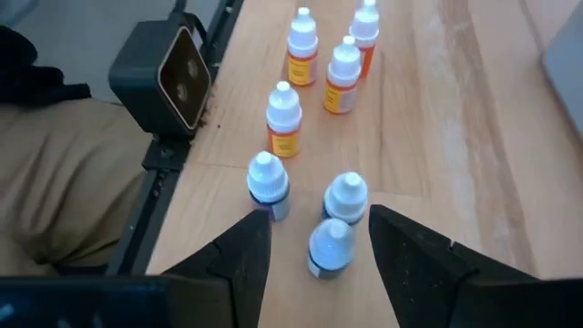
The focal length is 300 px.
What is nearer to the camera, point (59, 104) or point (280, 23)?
point (280, 23)

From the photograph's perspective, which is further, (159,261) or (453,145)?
(453,145)

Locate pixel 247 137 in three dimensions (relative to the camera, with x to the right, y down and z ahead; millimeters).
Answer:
(-28, -17, 179)

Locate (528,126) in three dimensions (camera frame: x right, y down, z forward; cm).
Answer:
(14.6, -2.4, 18.0)

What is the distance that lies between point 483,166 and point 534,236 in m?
0.043

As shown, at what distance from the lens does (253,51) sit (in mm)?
215

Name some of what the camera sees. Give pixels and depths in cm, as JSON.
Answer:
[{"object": "dark bottle", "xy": [331, 246], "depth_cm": 10.8}]

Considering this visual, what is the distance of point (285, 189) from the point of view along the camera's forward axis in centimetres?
13.0

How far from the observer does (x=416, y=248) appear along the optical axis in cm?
7.3

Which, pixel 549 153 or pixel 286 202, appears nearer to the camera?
pixel 286 202

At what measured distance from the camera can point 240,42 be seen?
0.722 feet

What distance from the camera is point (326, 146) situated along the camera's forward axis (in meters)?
0.175

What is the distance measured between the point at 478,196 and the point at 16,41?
52.5cm

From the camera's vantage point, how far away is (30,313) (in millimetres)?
36

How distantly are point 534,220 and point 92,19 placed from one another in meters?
1.885

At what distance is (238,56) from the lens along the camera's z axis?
0.697 feet

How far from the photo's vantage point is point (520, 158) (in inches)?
6.67

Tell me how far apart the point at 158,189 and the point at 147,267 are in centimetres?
4.2
